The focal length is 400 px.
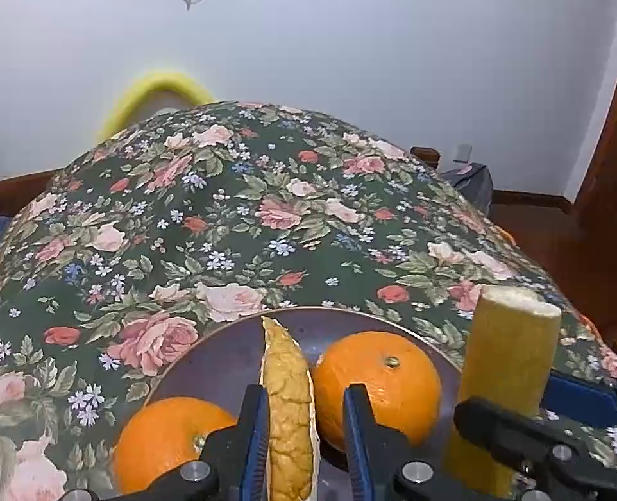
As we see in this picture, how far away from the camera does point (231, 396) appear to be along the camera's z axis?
0.20m

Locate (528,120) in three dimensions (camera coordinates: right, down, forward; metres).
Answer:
(1.055, -0.660, 1.629)

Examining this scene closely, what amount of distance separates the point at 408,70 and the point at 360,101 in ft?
0.76

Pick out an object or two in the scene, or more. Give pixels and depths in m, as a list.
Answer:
- plate [206,358]: 0.210 m

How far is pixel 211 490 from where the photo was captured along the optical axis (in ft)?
0.22

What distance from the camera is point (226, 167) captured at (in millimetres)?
459

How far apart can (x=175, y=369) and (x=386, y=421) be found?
11.6cm

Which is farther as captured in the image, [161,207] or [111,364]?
[161,207]

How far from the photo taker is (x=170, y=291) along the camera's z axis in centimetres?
30.9

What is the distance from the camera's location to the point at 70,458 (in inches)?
6.11

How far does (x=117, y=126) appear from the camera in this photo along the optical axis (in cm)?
121.4

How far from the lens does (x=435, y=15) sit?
4.136ft

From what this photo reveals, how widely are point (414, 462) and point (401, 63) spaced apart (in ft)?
5.03

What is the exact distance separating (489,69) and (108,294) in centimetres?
168.6

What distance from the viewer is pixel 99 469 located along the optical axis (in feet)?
0.51

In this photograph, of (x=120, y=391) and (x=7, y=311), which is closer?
(x=120, y=391)

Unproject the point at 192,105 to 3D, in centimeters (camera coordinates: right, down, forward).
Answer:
(-39.4, -50.8, 126.1)

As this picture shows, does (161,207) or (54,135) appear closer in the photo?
(161,207)
